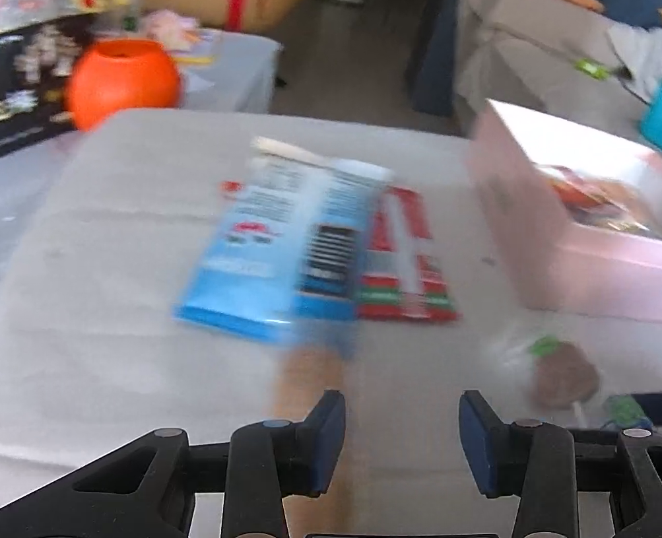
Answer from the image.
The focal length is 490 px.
Operator: What depth would a depth sensor at the camera report for the surface at x=309, y=387?
A. 0.919 m
B. 0.098 m
C. 0.207 m
D. 0.436 m
Robot: C. 0.207 m
Operator: What depth would a depth sensor at the camera report for the surface at x=408, y=92?
A. 2.073 m
B. 4.444 m
C. 3.035 m
D. 1.416 m
Robot: A. 2.073 m
Operator: How far are the surface at x=515, y=449 and the surface at x=238, y=259 from each other?
A. 0.192 m
B. 0.119 m
Robot: A. 0.192 m
Operator: Which is farther away in this picture, the surface at x=238, y=259 or the surface at x=324, y=61?
A. the surface at x=238, y=259
B. the surface at x=324, y=61
Robot: B. the surface at x=324, y=61
Operator: the surface at x=515, y=449 further from lens than the surface at x=43, y=358
A. No
B. Yes
Robot: A. No
Operator: Could you work out the distance between the surface at x=408, y=92 and the surface at x=324, y=61?
A. 0.333 m
B. 0.502 m
Robot: B. 0.502 m
